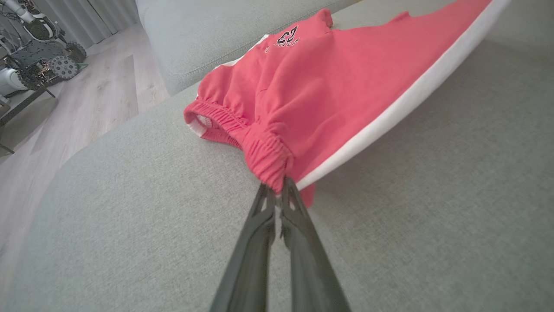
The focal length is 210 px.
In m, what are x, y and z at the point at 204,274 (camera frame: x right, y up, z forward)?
(-0.052, -0.079, 0.151)

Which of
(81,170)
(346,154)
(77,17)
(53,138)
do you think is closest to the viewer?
(346,154)

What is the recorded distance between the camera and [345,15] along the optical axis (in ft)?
1.130

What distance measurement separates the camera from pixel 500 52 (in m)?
0.202

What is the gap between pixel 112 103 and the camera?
1281mm

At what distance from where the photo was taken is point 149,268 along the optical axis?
165 millimetres

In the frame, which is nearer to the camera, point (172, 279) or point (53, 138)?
point (172, 279)

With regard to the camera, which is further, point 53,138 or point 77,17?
point 77,17

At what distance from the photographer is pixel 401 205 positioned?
0.482ft

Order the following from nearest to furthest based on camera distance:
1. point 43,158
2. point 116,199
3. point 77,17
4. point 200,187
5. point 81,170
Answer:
point 200,187, point 116,199, point 81,170, point 43,158, point 77,17

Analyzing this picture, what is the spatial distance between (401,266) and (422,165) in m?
0.076

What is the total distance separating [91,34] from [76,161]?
3388 mm

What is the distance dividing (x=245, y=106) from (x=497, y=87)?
8.99 inches

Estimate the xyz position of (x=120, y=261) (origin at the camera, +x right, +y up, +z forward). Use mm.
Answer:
(-132, -82, 175)

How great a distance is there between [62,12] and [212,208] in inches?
144.69

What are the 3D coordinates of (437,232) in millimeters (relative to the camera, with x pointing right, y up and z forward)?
(105, -44, 134)

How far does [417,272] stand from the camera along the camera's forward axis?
12.7 centimetres

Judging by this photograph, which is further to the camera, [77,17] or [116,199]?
[77,17]

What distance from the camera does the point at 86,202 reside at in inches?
9.34

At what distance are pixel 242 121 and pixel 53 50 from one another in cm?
285.3

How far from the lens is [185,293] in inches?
5.79

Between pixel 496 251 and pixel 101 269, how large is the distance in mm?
295

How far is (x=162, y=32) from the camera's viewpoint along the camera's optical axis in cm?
68.7
